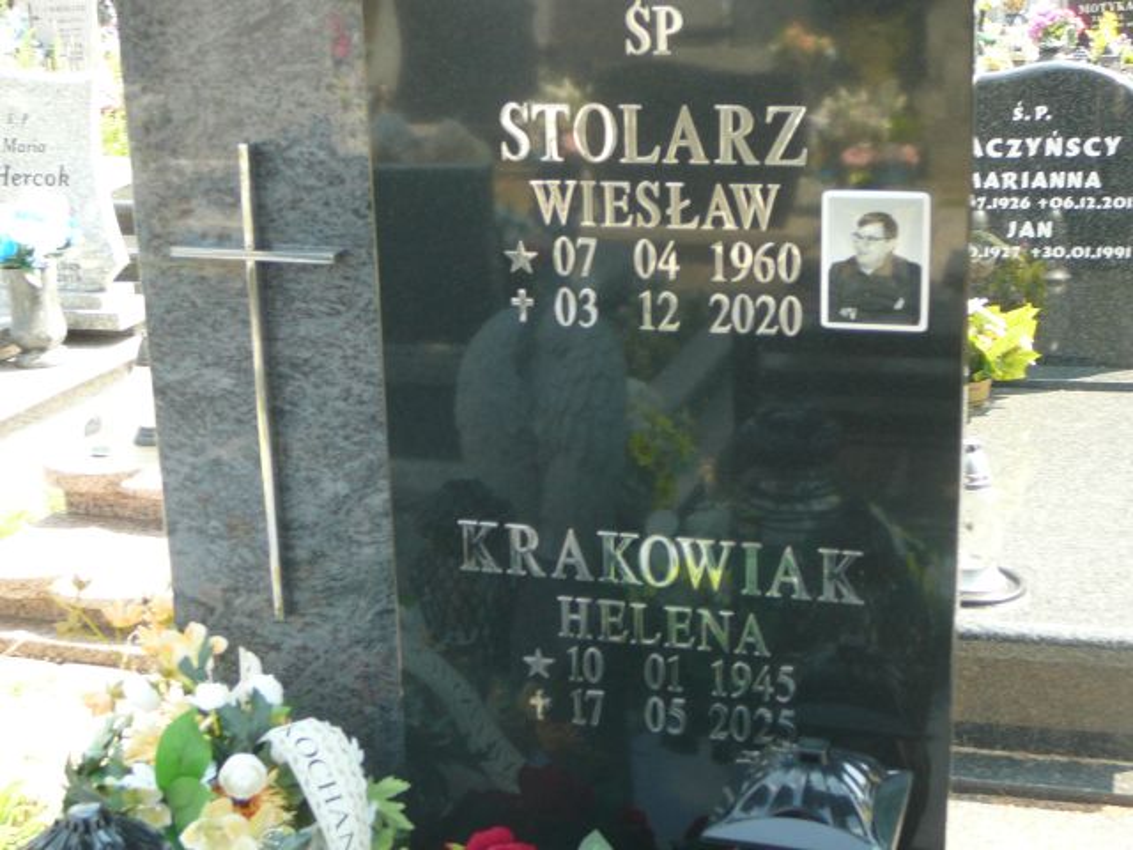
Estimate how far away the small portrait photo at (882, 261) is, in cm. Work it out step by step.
Edges: (875, 190), (875, 330)
Physical span ≈ 12.2 cm
Apparent span = 330 - 190 = 140 px
Focal length ≈ 1700 px
Depth = focal length * physical span / apparent span = 1700 * 12.2 / 140 = 148.1 cm
